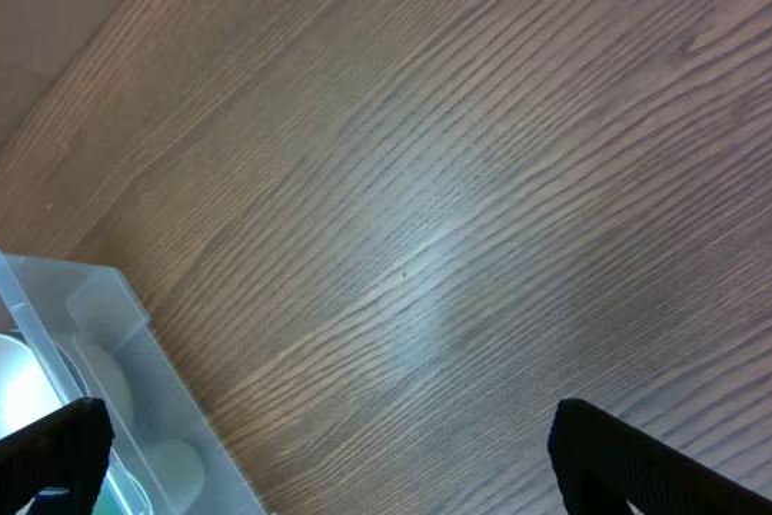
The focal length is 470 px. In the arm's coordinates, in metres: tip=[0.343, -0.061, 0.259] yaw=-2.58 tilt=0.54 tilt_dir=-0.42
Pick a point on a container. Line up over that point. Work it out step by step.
Container: at (39, 299)
Going straight down, the gripper lands at: (438, 307)
Gap right in the image ~ -0.275 m
Gap up in the image ~ 0.005 m
Image right, in the arm's axes = (cos(yaw), sin(yaw)) = (cos(-2.58), sin(-2.58)) = (-0.846, -0.533)
Image up, in the arm's axes = (-sin(yaw), cos(yaw)) = (0.533, -0.846)
Move = gap right * image right + gap up * image up = -0.275 * (-0.846, -0.533) + 0.005 * (0.533, -0.846) = (0.235, 0.142) m
Goal = tip + move = (0.343, -0.061) + (0.235, 0.142) = (0.578, 0.081) m
Length of the move = sqrt(0.235**2 + 0.142**2) = 0.275 m
Lined up before the move (within 0.02 m)? 0.275 >= 0.02, so no
